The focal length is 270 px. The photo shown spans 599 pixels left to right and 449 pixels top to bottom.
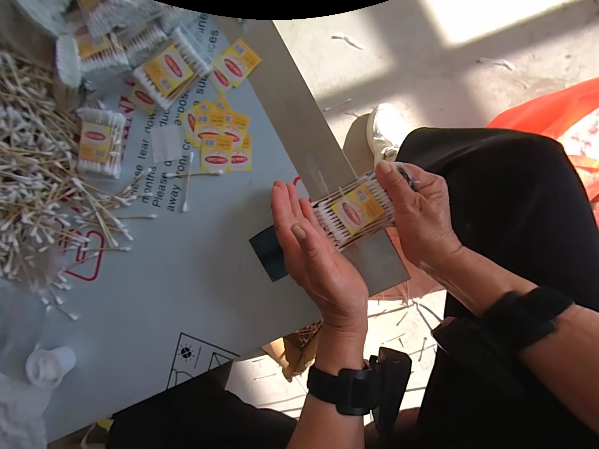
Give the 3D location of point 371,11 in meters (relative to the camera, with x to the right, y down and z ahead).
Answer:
(0.192, -0.568, 0.714)

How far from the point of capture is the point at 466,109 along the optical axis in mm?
691

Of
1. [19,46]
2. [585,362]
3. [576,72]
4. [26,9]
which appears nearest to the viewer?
[585,362]

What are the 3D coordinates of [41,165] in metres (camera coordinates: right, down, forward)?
(-0.326, -0.075, 0.339)

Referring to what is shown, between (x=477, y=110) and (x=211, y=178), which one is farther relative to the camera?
(x=477, y=110)

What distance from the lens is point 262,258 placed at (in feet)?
1.06

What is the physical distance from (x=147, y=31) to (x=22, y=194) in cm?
25.3

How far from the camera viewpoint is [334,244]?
0.991 ft

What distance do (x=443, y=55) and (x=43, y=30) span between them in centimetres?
79.0

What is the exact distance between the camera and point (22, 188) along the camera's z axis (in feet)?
1.10

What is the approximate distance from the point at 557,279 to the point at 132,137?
476 millimetres

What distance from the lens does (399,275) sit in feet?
0.98

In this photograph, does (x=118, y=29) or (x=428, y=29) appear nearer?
(x=118, y=29)

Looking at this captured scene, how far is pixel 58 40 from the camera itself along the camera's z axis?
11.26 inches

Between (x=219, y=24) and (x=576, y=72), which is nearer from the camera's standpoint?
(x=219, y=24)

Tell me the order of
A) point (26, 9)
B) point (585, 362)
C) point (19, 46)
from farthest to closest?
point (19, 46), point (26, 9), point (585, 362)

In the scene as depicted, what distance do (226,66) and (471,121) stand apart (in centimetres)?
65.6

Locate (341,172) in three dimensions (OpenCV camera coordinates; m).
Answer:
(0.047, -0.059, 0.304)

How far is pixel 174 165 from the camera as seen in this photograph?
0.33m

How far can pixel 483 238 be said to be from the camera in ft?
0.89

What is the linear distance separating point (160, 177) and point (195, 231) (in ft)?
0.27

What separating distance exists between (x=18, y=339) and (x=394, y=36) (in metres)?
0.97

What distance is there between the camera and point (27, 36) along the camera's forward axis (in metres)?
0.30
